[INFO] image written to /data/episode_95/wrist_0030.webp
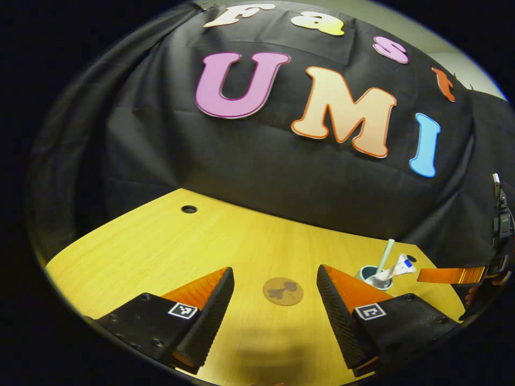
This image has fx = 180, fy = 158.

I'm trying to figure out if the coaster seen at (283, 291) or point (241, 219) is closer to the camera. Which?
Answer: The coaster seen at (283, 291)
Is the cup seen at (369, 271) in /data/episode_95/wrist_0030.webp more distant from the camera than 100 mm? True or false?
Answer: True
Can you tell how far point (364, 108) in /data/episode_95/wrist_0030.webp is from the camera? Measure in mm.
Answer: Roughly 408 mm
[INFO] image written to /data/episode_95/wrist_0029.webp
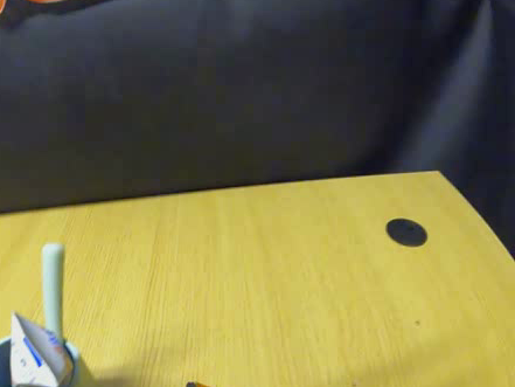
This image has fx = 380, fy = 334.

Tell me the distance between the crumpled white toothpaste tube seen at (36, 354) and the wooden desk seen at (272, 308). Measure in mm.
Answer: Roughly 215 mm
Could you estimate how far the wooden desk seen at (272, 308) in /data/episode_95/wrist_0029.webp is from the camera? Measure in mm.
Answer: Roughly 318 mm
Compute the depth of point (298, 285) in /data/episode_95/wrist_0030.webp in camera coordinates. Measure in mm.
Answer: Roughly 301 mm
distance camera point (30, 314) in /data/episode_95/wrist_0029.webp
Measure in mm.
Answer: Roughly 301 mm
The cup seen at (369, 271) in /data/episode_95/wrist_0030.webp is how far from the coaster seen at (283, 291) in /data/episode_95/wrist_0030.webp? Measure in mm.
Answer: Roughly 173 mm
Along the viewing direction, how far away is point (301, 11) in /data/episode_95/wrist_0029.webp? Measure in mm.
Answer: Roughly 449 mm
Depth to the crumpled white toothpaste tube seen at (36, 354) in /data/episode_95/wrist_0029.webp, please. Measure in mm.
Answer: Roughly 139 mm
